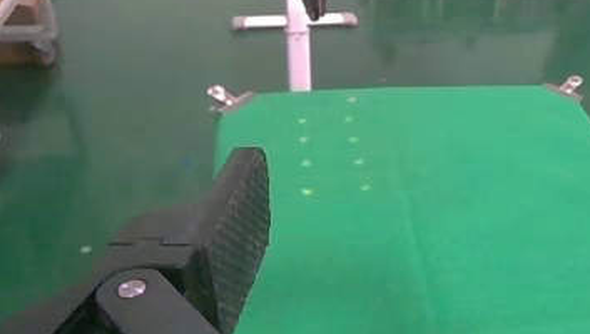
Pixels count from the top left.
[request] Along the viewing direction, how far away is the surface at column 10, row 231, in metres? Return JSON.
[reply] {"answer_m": 2.08}
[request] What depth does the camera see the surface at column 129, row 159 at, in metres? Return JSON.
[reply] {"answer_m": 2.30}
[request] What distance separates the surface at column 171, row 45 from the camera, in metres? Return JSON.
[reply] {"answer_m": 2.89}
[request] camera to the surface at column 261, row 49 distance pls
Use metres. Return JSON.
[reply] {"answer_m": 2.81}
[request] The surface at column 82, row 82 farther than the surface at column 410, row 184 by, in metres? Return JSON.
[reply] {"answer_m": 1.66}
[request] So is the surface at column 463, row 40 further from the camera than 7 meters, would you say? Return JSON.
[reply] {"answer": false}
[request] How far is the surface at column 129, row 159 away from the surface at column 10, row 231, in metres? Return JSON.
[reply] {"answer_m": 0.38}
